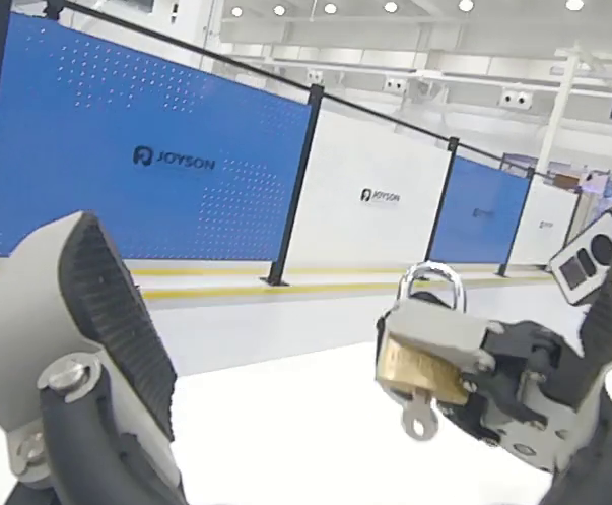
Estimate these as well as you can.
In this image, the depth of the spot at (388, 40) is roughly 8.4 m.
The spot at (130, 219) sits 2.2 m from the camera.
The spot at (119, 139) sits 2.1 m from the camera.
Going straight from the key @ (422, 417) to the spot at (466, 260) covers 4.0 m.
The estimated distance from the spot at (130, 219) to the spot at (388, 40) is 7.5 m.
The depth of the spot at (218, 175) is 2.4 m.
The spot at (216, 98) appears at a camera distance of 2.3 m.
